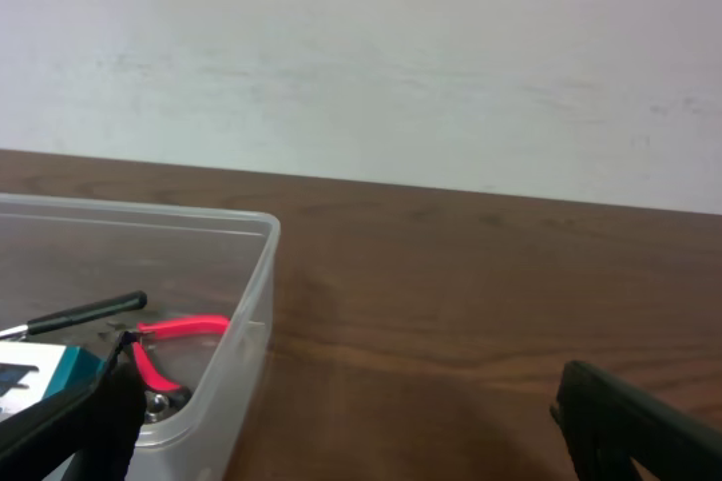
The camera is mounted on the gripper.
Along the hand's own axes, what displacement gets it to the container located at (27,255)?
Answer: 26.4 cm left, 8.8 cm down, 24.1 cm forward
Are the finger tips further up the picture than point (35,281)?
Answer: no
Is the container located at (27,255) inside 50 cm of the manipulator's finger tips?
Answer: yes
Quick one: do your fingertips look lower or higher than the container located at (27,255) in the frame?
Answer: lower
